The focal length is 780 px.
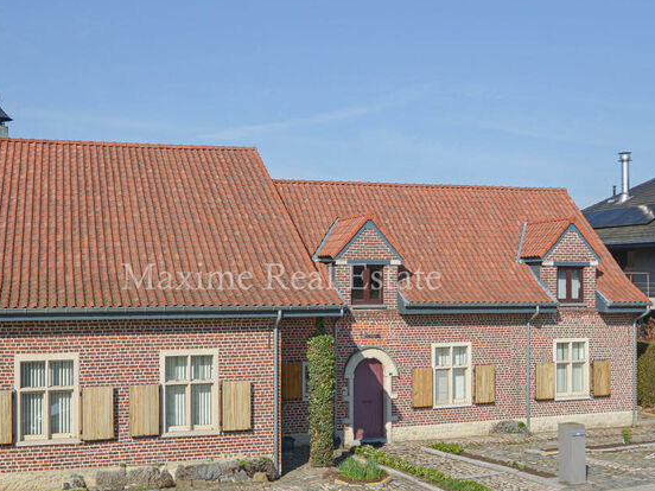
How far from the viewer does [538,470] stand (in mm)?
15983

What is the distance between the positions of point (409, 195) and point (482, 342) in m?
4.95

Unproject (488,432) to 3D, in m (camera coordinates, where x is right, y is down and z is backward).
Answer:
(4.08, 4.77, -19.86)

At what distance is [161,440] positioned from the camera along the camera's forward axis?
1468 centimetres

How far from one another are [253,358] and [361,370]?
4.09 metres

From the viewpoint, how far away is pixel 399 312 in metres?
19.1

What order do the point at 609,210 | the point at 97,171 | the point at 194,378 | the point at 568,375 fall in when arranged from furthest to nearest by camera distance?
the point at 609,210
the point at 568,375
the point at 97,171
the point at 194,378

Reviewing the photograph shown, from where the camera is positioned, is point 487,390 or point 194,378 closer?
point 194,378

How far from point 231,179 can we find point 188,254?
3544mm

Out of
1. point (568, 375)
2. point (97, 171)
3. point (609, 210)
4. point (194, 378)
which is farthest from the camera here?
point (609, 210)

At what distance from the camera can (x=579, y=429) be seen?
595 inches

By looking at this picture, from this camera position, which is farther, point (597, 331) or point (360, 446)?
point (597, 331)

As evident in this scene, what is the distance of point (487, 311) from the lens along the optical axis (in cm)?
1985

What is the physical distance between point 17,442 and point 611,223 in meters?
25.3

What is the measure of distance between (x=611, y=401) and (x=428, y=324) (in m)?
6.26

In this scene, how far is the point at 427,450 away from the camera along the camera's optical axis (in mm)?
18245

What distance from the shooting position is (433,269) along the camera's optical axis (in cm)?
2014

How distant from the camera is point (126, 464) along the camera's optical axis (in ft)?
47.2

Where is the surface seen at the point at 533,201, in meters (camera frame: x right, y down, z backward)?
(6.24, -1.33, -24.09)

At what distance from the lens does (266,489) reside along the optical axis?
1455cm

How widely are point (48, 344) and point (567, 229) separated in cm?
1369

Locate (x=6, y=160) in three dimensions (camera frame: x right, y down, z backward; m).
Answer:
(-7.32, -1.93, -17.35)

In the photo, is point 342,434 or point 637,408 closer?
point 342,434
